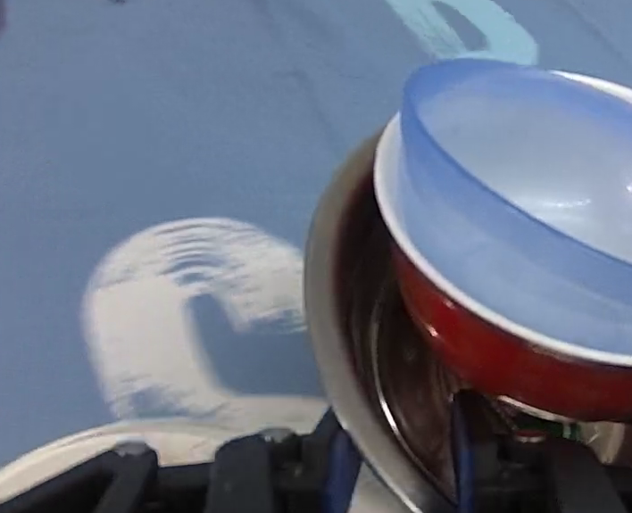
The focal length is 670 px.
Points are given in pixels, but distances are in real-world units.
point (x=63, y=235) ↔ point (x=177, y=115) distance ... 0.094 metres
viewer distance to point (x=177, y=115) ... 0.343 metres
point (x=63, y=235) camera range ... 0.288 metres
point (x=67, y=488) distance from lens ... 0.089 metres
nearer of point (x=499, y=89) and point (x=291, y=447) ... Point (x=291, y=447)
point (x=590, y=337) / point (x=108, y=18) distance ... 0.369 metres
